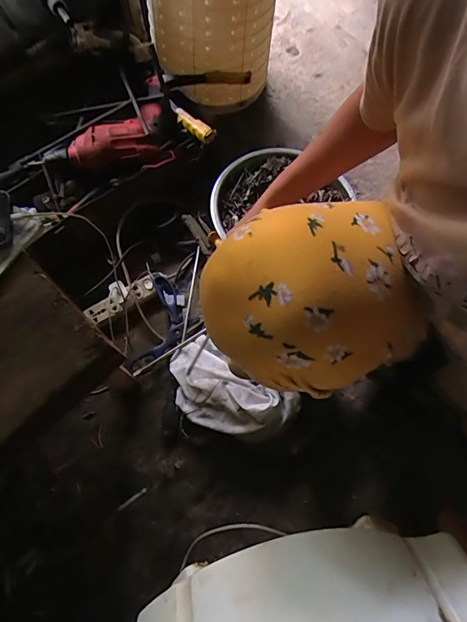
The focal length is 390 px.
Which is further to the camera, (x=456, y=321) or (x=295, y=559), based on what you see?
(x=295, y=559)

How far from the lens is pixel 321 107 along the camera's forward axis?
0.998 meters

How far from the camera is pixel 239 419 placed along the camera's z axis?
2.118 ft

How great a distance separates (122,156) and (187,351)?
393 mm

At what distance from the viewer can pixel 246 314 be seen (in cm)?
24.4

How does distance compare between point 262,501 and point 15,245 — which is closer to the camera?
point 15,245

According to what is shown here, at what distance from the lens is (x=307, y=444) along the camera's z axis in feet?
2.180

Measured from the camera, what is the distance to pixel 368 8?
42.05 inches

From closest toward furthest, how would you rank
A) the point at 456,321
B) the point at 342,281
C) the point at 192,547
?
the point at 342,281 → the point at 456,321 → the point at 192,547

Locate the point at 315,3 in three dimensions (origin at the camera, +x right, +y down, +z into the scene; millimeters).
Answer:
(242, -910, 1144)

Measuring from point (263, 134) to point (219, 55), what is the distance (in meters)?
0.216

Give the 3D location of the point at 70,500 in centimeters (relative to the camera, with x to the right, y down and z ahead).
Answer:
(-29.1, 33.9, 68.8)

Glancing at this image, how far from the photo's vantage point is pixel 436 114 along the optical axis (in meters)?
0.227

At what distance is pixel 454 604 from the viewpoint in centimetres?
36.7

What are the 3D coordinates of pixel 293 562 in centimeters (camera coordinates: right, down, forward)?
(5.7, 23.8, 36.5)

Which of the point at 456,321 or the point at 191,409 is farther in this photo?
the point at 191,409

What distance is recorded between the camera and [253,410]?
2.076 feet

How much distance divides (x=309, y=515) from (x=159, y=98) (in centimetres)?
82.6

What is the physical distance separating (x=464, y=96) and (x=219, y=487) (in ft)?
2.170

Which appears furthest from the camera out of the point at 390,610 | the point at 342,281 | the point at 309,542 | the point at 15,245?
the point at 15,245

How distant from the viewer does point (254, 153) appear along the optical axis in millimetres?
823

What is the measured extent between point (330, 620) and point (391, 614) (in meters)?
0.056

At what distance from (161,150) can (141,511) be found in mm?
678
